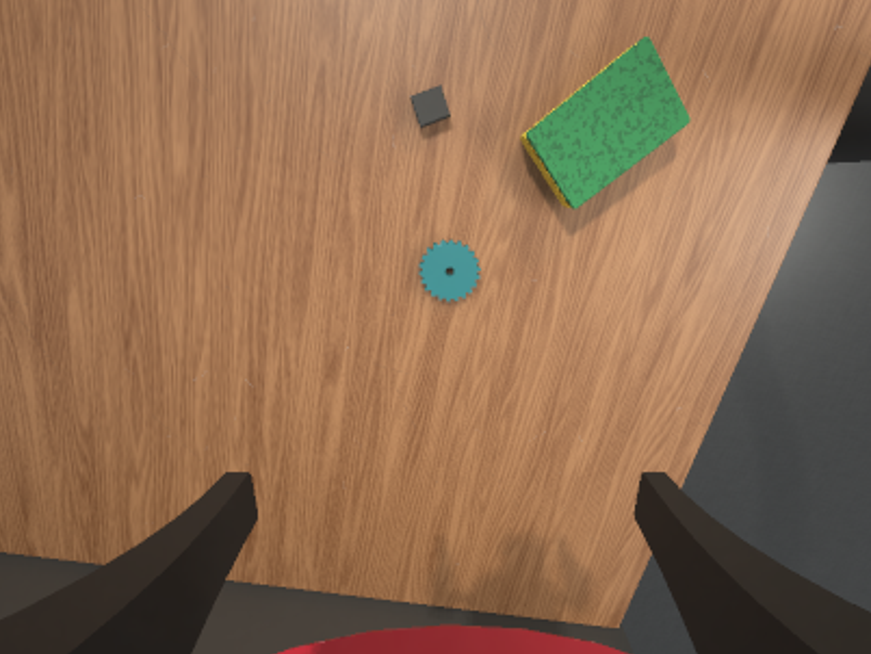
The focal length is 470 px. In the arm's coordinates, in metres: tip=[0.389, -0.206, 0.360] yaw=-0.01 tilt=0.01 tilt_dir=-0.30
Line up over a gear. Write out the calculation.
Gear: at (456, 263)
Spot straight below the gripper: (446, 271)
Offset right in the picture ≈ 0.009 m
Offset up in the picture ≈ 0.008 m
Picture right, in the arm's axes = (cos(yaw), sin(yaw)) = (cos(-0.01), sin(-0.01)) = (1.000, -0.010)
Picture up, in the arm's axes = (-sin(yaw), cos(yaw)) = (0.010, 1.000)
Move = offset right * picture right + offset up * picture up = 0.009 * (1.000, -0.010) + 0.008 * (0.010, 1.000) = (0.009, 0.008) m
Goal = tip + move = (0.389, -0.206) + (0.009, 0.008) = (0.398, -0.198) m
Length of the move = sqrt(0.009^2 + 0.008^2) = 0.012 m
Lined up already (within 0.02 m)? 0.012 < 0.02, so yes
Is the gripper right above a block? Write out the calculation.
Block: at (430, 107)
Spot straight below the gripper: (446, 271)
Offset right in the picture ≈ -0.012 m
Offset up in the picture ≈ 0.121 m
Picture right, in the arm's axes = (cos(yaw), sin(yaw)) = (cos(-0.01), sin(-0.01)) = (1.000, -0.010)
Picture up, in the arm's axes = (-sin(yaw), cos(yaw)) = (0.010, 1.000)
Move = offset right * picture right + offset up * picture up = -0.012 * (1.000, -0.010) + 0.121 * (0.010, 1.000) = (-0.011, 0.121) m
Goal = tip + move = (0.389, -0.206) + (-0.011, 0.121) = (0.378, -0.085) m
Length of the move = sqrt((-0.011)^2 + 0.121^2) = 0.121 m
Lined up (within 0.02 m)? 0.121 >= 0.02, so no
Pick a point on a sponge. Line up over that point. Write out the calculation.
Sponge: at (607, 126)
Spot straight below the gripper: (446, 271)
Offset right in the picture ≈ 0.114 m
Offset up in the picture ≈ 0.109 m
Picture right, in the arm's axes = (cos(yaw), sin(yaw)) = (cos(-0.01), sin(-0.01)) = (1.000, -0.010)
Picture up, in the arm's axes = (-sin(yaw), cos(yaw)) = (0.010, 1.000)
Move = offset right * picture right + offset up * picture up = 0.114 * (1.000, -0.010) + 0.109 * (0.010, 1.000) = (0.115, 0.108) m
Goal = tip + move = (0.389, -0.206) + (0.115, 0.108) = (0.504, -0.098) m
Length of the move = sqrt(0.115^2 + 0.108^2) = 0.158 m
Lined up already (within 0.02 m)? 0.158 >= 0.02, so no
